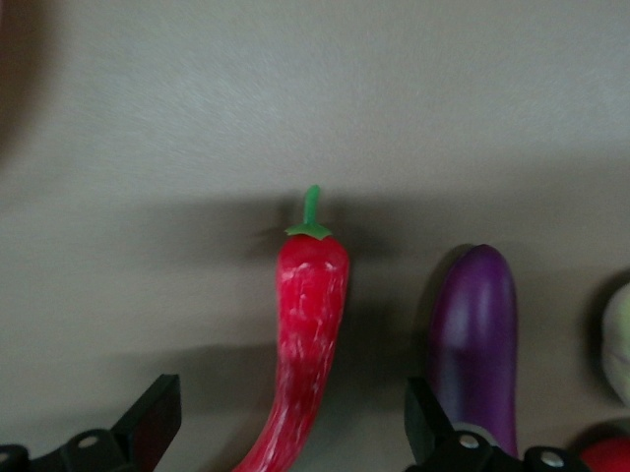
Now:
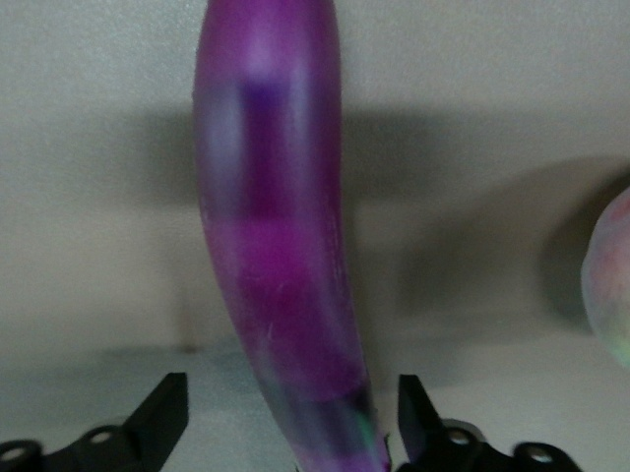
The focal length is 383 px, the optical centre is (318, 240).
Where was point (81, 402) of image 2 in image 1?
out of view
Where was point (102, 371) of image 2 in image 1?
out of view
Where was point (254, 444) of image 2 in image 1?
out of view
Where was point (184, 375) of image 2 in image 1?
on the gripper
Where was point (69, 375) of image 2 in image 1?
out of view
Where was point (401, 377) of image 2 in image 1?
on the gripper
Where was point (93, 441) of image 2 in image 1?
on the gripper
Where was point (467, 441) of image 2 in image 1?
on the gripper
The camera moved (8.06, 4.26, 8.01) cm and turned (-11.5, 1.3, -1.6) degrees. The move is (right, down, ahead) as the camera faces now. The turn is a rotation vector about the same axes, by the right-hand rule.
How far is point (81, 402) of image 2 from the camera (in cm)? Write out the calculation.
Same point in image 1: out of view, so can't triangulate
Depth by eye ≈ 15.3 cm
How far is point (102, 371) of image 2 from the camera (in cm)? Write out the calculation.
Same point in image 1: out of view, so can't triangulate
Depth by eye ≈ 14.8 cm
